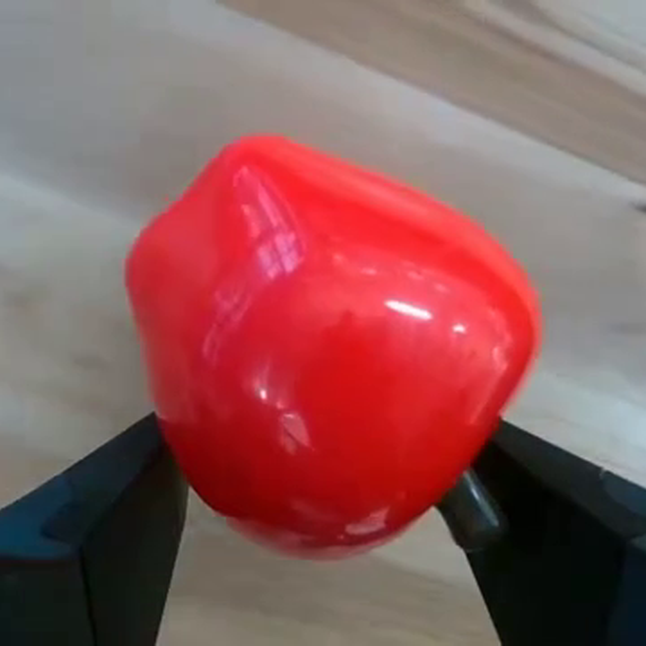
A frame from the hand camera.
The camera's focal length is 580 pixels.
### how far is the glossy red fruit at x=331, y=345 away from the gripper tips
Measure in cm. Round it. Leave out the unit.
4

